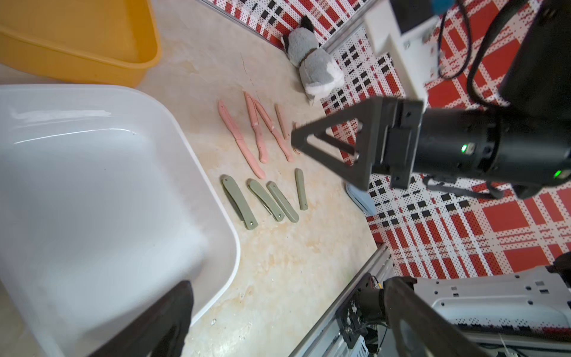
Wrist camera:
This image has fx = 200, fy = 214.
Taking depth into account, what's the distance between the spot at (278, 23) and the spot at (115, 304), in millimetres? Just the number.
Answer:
768
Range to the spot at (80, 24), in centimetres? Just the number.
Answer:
27.4
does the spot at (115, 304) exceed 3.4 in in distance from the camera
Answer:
yes
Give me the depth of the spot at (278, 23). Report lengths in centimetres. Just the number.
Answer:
66.1
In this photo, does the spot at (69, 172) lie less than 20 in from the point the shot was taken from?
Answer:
yes
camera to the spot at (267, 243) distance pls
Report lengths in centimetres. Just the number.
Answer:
37.1
